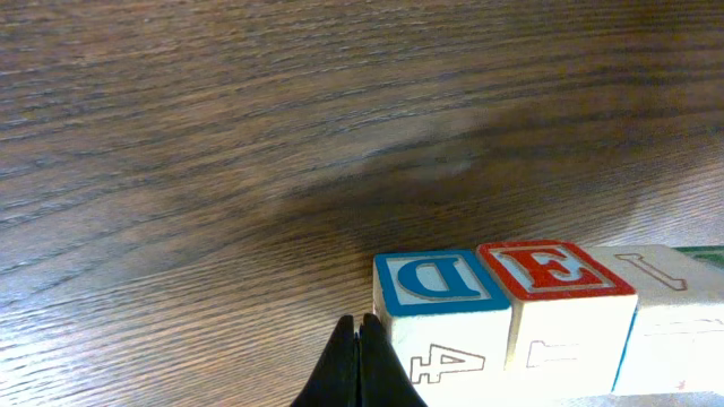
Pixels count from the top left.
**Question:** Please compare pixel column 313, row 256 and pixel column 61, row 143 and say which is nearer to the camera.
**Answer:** Pixel column 61, row 143.

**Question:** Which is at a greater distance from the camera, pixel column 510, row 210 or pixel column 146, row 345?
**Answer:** Pixel column 510, row 210.

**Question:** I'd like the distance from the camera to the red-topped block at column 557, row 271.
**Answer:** 9.5 cm.

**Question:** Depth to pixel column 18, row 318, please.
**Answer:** 8.3 cm.

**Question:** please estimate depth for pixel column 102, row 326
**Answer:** 9.0 cm.

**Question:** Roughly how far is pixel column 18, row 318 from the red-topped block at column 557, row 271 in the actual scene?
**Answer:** 13.0 cm.

